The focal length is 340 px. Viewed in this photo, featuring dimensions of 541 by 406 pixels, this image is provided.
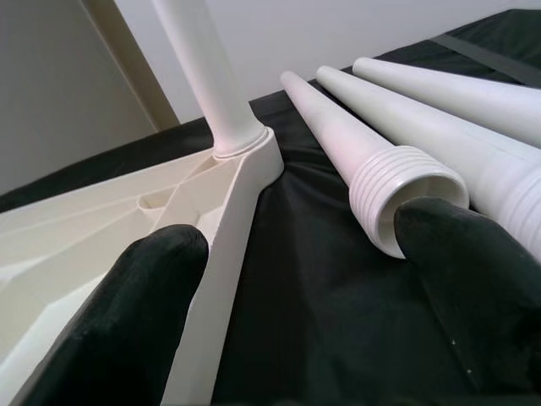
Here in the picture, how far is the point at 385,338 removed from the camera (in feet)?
0.47

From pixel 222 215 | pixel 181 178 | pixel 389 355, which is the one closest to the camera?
pixel 389 355

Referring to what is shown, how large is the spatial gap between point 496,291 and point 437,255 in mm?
18

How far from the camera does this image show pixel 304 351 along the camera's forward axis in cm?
15.4

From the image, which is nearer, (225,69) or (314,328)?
(314,328)

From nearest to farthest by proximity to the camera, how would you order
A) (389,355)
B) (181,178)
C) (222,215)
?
(389,355) < (222,215) < (181,178)

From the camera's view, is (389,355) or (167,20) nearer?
(389,355)

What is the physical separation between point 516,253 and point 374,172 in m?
0.11

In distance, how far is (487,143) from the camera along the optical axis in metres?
0.17

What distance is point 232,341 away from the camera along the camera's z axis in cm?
17.0

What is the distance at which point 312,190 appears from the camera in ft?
0.93

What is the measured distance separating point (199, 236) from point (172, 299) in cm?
2.3

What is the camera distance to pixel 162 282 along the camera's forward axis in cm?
7.4

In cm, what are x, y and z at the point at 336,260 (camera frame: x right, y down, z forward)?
(3.7, 3.6, 19.7)

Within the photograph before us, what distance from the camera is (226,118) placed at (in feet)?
0.92

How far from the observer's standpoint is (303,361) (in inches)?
5.90

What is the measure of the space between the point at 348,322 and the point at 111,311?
0.12 m

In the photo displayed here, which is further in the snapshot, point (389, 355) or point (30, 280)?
point (30, 280)

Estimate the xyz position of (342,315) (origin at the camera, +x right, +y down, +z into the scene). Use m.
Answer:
(0.034, 0.056, 0.162)

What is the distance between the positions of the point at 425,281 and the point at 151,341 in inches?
2.70

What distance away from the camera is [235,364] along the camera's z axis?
156 mm

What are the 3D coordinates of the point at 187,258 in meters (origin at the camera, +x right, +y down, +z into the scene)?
(-0.021, 0.015, 0.086)

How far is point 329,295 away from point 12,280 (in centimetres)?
23.3
